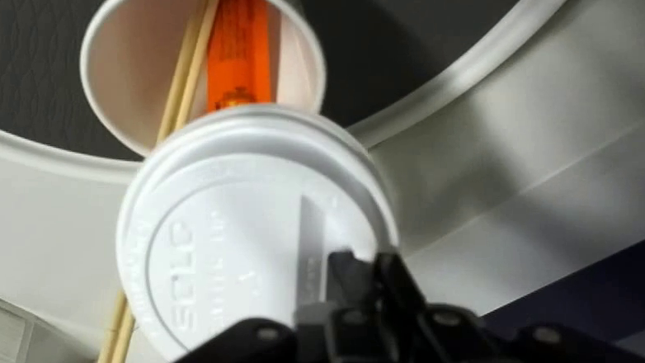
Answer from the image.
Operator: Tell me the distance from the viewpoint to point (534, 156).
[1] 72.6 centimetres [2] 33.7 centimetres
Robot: [2]
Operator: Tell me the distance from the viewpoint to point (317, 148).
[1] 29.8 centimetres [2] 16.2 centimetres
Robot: [2]
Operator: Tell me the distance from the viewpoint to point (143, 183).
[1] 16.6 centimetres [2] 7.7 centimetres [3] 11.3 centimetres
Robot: [1]
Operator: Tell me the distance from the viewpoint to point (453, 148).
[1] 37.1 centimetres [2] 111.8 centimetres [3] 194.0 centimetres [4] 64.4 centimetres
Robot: [1]
